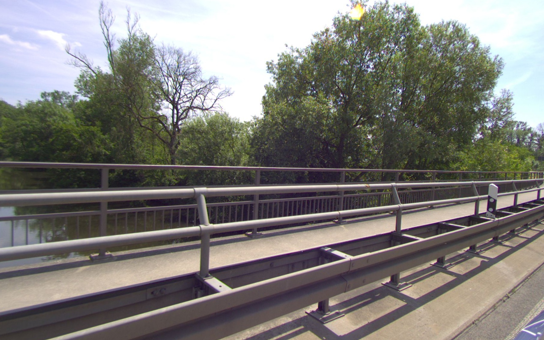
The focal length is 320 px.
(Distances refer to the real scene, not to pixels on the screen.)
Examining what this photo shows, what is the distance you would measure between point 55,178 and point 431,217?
215 ft

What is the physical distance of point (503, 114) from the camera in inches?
745

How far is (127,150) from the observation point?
49.7m

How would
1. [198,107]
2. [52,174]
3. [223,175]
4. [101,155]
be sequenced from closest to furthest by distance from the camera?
1. [223,175]
2. [198,107]
3. [52,174]
4. [101,155]

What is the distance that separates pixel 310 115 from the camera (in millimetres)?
16330

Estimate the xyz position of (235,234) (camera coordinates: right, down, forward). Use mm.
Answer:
(-3545, 6043, 31334)

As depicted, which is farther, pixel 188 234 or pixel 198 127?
pixel 188 234

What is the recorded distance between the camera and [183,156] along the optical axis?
2605cm

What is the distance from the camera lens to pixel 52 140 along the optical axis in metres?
56.8

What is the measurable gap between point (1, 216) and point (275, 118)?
16146mm

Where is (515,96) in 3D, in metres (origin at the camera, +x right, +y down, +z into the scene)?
(15.02, -4.31, 19.52)

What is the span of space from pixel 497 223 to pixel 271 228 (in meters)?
23.4

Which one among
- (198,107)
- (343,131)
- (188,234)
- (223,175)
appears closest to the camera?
(343,131)

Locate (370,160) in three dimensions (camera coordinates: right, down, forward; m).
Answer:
(6.76, -0.60, 21.80)

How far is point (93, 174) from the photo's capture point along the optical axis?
60600 mm

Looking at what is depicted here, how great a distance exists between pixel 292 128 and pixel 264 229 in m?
15.0

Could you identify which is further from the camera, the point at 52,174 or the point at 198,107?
the point at 52,174

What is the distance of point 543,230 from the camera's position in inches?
301

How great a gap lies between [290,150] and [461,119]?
11597 mm

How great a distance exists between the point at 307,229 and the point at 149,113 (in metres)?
34.2

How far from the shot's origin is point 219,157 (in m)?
27.3

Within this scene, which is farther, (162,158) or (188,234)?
(162,158)

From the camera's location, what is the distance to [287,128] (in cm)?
1845
